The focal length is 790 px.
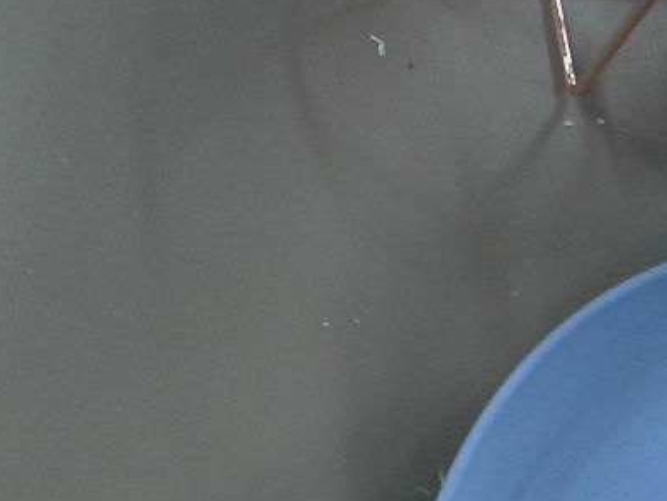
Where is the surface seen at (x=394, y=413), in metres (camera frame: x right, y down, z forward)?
(0.016, 0.041, 0.200)

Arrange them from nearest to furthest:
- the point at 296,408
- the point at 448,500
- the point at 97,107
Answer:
1. the point at 448,500
2. the point at 296,408
3. the point at 97,107

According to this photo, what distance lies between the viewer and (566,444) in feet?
0.634

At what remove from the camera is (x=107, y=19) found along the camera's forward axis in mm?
232

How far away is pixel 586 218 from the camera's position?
0.224 meters

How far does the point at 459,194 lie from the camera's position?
22.3 cm

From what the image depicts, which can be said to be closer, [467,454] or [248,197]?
[467,454]

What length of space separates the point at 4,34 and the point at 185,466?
132mm

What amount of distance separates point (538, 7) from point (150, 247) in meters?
0.141

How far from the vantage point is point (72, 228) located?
20.9cm

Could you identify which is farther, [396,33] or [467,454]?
[396,33]

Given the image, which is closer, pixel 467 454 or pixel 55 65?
pixel 467 454

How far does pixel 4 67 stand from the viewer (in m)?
0.223

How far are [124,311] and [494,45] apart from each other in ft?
0.442

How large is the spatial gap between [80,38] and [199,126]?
0.044 meters

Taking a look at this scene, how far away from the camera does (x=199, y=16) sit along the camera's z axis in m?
0.235

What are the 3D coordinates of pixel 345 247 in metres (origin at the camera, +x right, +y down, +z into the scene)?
(0.003, -0.001, 0.214)

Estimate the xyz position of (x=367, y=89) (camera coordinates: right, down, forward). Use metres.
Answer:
(0.010, -0.047, 0.232)

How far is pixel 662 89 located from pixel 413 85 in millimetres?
78

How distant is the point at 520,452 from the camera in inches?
7.38

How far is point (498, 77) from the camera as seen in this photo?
23.8 centimetres

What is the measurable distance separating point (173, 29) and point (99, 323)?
0.090m

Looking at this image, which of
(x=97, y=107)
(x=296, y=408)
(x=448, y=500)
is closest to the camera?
(x=448, y=500)
